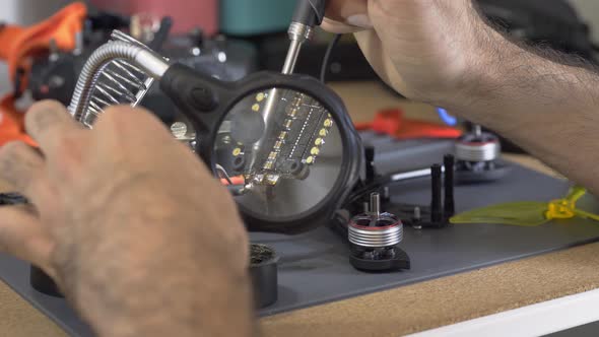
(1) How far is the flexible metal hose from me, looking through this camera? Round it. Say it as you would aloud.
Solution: Seventy-eight centimetres.
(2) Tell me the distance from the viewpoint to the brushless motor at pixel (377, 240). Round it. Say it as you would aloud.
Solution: Eighty centimetres.
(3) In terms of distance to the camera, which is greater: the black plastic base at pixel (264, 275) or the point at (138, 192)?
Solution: The black plastic base at pixel (264, 275).
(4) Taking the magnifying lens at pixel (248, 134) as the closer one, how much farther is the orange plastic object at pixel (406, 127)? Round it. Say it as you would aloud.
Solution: Thirty-eight centimetres.
